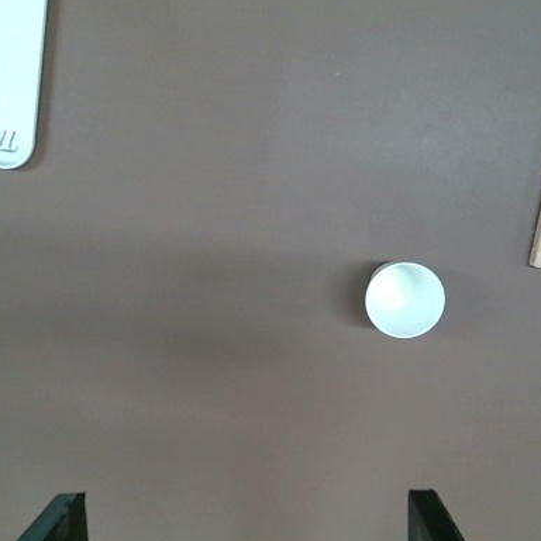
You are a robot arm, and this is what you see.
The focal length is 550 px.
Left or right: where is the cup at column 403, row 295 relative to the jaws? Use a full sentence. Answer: For alignment with the cup at column 403, row 295, the direction of travel is right.
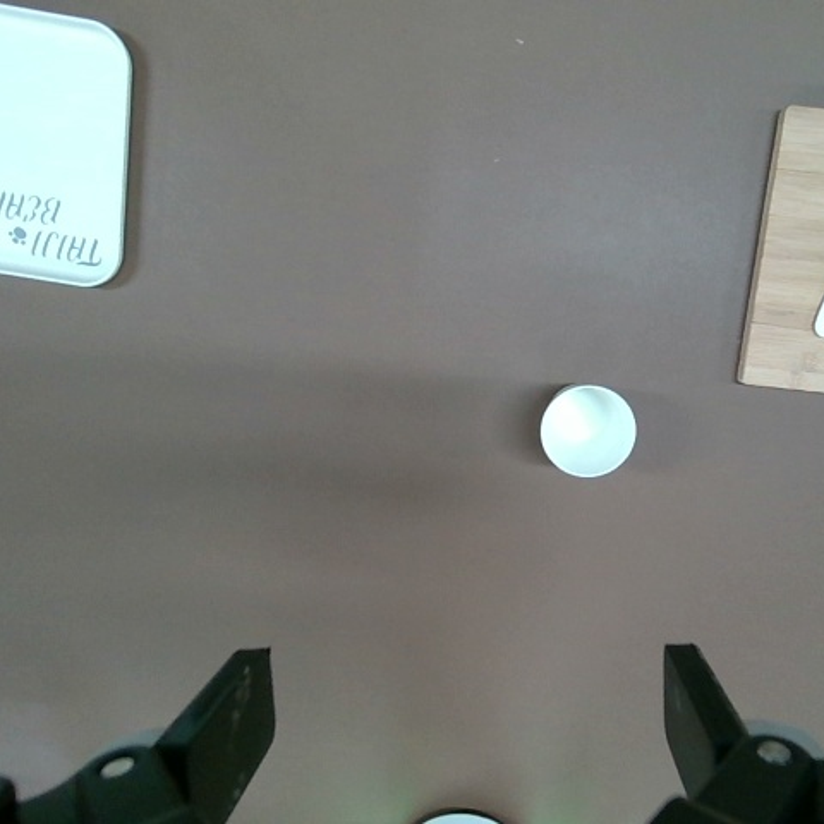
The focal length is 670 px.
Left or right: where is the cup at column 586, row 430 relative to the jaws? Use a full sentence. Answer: For alignment with the cup at column 586, row 430, the direction of travel is right.
